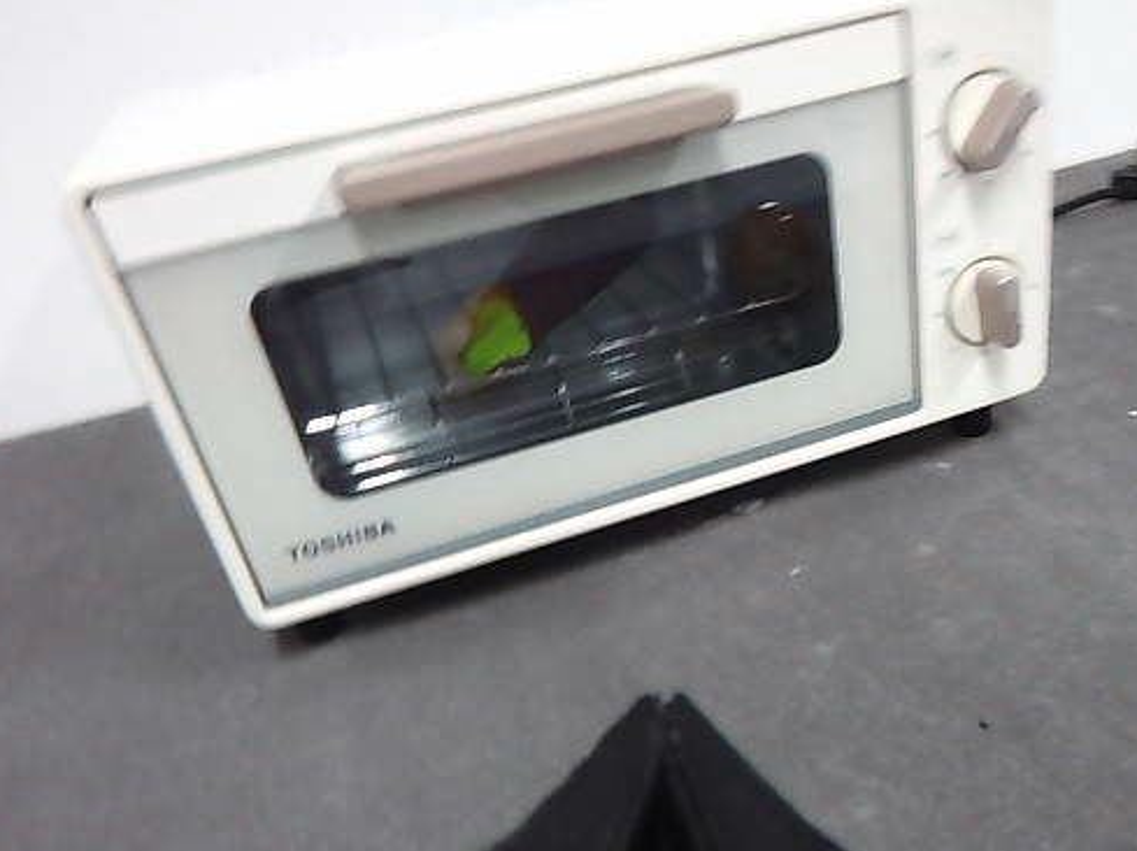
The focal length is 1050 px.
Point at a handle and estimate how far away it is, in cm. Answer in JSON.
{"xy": [428, 173], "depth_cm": 33.6}
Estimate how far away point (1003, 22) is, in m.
0.40
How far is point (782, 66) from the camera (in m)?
0.38
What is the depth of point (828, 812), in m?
0.33
